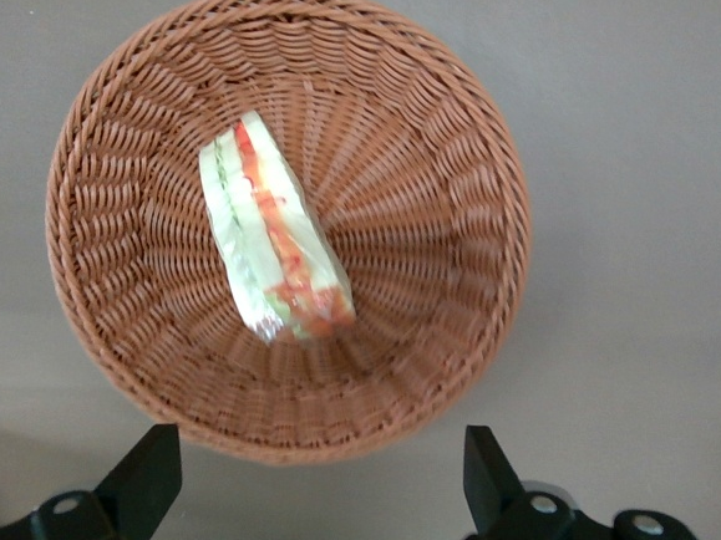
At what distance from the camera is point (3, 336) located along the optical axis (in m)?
0.370

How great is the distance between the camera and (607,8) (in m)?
0.309

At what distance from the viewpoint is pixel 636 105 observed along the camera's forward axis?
0.321 m

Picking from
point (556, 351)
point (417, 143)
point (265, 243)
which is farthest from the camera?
point (556, 351)

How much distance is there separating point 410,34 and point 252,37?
0.300 ft

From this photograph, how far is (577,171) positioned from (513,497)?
0.277 meters

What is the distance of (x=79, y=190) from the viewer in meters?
0.293

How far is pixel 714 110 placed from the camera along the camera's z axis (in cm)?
32.1

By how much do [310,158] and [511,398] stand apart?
0.773 feet

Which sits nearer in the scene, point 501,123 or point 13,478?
point 501,123

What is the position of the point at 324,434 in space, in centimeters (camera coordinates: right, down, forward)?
(-2.5, 11.3, 33.0)

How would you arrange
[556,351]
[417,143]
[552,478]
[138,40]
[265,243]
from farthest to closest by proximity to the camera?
[552,478] → [556,351] → [417,143] → [138,40] → [265,243]

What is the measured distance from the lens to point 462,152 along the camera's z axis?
29.8 centimetres

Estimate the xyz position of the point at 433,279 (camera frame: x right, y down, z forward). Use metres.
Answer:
(0.052, 0.007, 0.339)

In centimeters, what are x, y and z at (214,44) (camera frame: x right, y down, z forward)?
(-8.4, -13.1, 28.1)

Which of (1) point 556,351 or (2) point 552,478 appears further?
(2) point 552,478

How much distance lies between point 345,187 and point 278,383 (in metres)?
0.153

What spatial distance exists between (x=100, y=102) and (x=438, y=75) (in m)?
0.192

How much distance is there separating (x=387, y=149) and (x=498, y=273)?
10.8cm

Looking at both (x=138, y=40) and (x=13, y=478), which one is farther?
(x=13, y=478)

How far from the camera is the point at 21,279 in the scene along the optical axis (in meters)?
0.359

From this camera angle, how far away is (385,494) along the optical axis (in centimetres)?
39.6

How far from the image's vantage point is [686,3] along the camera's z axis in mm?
307
